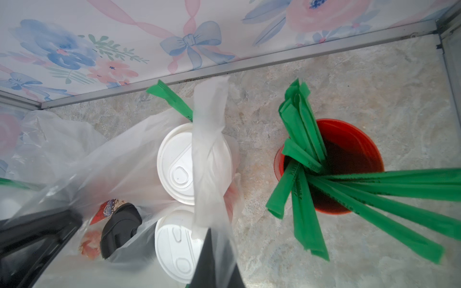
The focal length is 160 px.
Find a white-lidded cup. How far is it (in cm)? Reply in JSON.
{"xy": [175, 150], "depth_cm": 14.7}
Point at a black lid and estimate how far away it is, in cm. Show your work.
Position in the image: (120, 228)
Endpoints: (108, 220), (127, 241)
Apparent size = sqrt((127 - 108)**2 + (241 - 220)**2) = 28 px
Real size ~ 3.9 cm
Distance = focal length * real size / apparent size = 160 * 3.9 / 28 = 22.3 cm
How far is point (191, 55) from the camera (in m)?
0.404
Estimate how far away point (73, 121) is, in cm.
53.6
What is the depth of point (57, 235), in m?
0.107
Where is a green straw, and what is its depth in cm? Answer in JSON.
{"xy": [351, 203], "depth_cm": 17.4}
